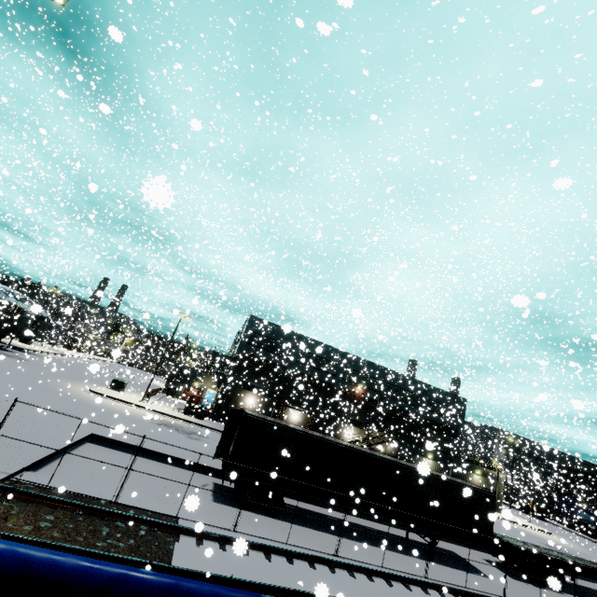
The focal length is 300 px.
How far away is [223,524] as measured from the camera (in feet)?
36.1

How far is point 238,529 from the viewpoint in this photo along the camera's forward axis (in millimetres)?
11039

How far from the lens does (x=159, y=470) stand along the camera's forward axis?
1516 cm

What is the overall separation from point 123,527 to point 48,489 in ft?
9.98

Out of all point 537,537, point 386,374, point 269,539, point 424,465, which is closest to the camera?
point 424,465

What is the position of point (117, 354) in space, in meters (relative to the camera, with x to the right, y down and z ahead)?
(-2.77, 0.85, 4.55)

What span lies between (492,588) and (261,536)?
41.8 feet

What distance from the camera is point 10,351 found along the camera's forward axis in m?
37.6

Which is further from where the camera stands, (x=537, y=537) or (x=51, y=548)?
(x=537, y=537)

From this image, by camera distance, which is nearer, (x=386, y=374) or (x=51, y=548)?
(x=51, y=548)

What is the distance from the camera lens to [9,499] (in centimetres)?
805

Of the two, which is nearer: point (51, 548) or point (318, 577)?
point (51, 548)

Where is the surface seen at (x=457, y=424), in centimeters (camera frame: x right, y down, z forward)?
(2741, 2178, 5144)

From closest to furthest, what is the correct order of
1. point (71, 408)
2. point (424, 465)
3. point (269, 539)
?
1. point (424, 465)
2. point (269, 539)
3. point (71, 408)

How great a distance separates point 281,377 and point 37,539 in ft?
117

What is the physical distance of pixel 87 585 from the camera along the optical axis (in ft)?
7.17

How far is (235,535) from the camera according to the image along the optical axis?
10211mm

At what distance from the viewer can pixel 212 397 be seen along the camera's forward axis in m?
46.9

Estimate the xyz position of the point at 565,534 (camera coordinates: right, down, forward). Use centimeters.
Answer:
(3931, 3478, 4391)

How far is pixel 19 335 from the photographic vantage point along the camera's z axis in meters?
37.3

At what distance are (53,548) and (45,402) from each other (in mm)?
17212

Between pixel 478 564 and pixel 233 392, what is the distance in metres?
31.8

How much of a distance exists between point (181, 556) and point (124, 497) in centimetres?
386
